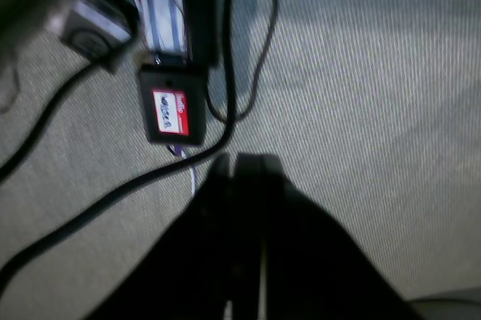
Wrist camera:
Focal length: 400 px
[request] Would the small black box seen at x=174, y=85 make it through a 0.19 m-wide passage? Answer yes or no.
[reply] yes
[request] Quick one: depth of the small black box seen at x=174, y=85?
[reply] From where the picture was taken, the small black box seen at x=174, y=85 is about 59.1 cm away.
